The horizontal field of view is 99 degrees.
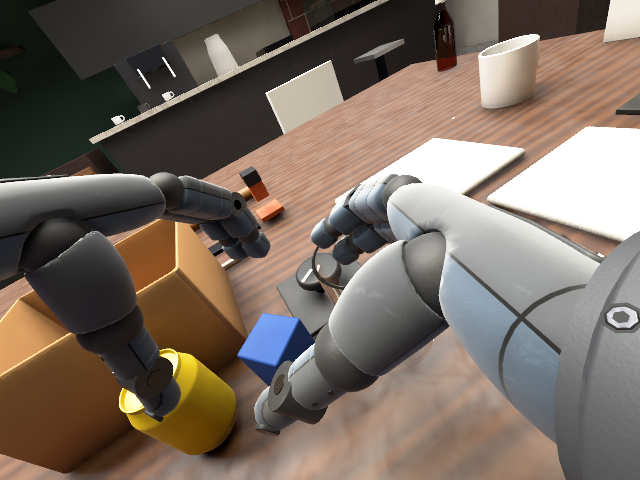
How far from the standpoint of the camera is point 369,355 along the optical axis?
7.6 cm

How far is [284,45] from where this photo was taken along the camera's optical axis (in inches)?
121.91

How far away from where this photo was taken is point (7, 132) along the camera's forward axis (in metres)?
3.841

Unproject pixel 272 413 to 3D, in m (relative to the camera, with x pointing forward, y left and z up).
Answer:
(0.102, 0.018, -0.065)

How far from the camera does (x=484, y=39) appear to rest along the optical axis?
412.2 centimetres

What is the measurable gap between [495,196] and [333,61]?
3.815 metres

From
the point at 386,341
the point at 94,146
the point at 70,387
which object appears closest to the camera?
the point at 386,341

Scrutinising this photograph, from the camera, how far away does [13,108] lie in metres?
3.776

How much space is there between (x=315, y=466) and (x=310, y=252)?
237 millimetres

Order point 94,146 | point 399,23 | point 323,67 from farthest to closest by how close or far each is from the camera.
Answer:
point 94,146 → point 399,23 → point 323,67

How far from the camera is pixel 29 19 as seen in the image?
11.588 feet

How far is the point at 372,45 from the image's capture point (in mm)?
3568

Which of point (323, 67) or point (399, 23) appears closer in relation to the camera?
point (323, 67)

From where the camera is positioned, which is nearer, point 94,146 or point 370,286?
point 370,286

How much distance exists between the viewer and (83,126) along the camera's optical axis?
4.156 m

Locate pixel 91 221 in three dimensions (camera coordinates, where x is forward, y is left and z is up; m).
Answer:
(0.105, 0.088, 0.007)

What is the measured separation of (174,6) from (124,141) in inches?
70.76

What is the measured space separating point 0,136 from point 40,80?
96.7 centimetres

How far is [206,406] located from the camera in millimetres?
203

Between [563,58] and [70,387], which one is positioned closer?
[70,387]

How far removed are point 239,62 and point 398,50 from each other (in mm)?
2695

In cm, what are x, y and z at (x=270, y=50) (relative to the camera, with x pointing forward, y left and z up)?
(327.2, 59.0, 225.8)

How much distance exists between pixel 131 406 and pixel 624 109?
1.999ft
